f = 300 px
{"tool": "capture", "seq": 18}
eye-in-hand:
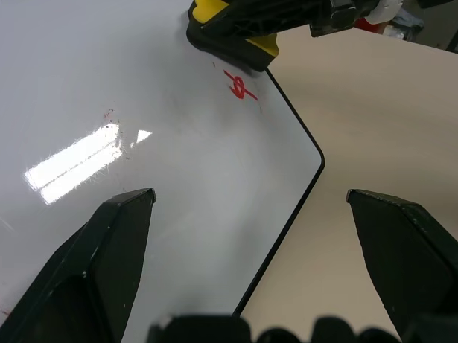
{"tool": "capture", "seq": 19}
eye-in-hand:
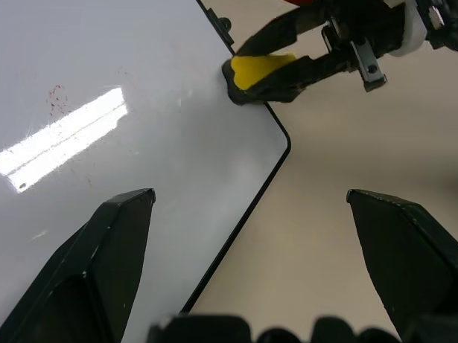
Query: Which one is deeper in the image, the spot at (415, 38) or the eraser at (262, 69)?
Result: the eraser at (262, 69)
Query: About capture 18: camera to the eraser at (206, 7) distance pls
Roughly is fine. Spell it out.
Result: one hundred ninety-two millimetres
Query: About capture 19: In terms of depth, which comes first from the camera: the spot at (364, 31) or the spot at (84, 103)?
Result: the spot at (84, 103)
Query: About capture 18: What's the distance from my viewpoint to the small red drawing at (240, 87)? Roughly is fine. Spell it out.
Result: two hundred twenty-eight millimetres
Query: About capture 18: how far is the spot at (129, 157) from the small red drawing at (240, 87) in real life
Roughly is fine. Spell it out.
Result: one hundred fifteen millimetres
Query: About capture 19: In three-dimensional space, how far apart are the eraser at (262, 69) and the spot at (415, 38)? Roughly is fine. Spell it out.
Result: ninety-seven millimetres
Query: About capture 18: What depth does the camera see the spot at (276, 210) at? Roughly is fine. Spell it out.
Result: two hundred thirteen millimetres
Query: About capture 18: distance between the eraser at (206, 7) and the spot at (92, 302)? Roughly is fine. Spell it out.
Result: one hundred ninety millimetres
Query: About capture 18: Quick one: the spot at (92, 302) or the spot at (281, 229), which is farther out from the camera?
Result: the spot at (281, 229)
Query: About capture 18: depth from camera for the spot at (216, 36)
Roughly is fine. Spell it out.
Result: one hundred ninety-two millimetres
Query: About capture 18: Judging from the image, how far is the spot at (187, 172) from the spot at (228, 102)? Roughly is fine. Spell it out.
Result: seventy millimetres
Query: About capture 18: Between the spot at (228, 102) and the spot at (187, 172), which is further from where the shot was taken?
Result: the spot at (228, 102)
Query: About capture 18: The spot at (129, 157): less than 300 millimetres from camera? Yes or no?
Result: yes
